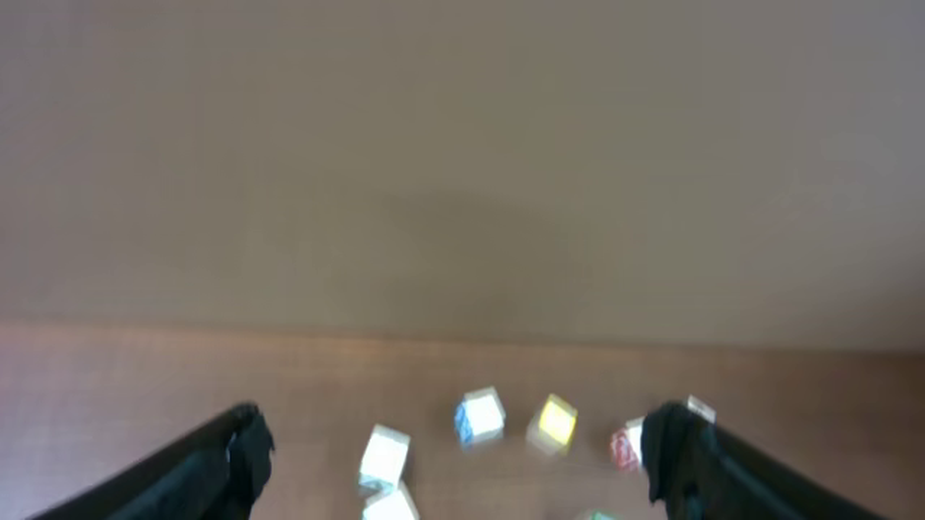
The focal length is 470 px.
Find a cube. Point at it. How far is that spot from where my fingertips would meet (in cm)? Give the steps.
Where the fingertips would meet: at (458, 427), depth ≈ 9.5 cm
Cube: at (480, 410), depth ≈ 40.0 cm
Ahead = object depth − fingertip depth = 40.0 − 9.5 = 30.5 cm
Right of the fingertips ≈ 1.6 cm
Down from the fingertips ≈ 9.4 cm
Distance = √(ahead² + right² + down²) = √(30.5² + 1.6² + 9.4²) = 32.0 cm
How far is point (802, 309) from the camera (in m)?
0.531
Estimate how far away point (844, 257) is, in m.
0.451
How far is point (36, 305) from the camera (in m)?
0.340
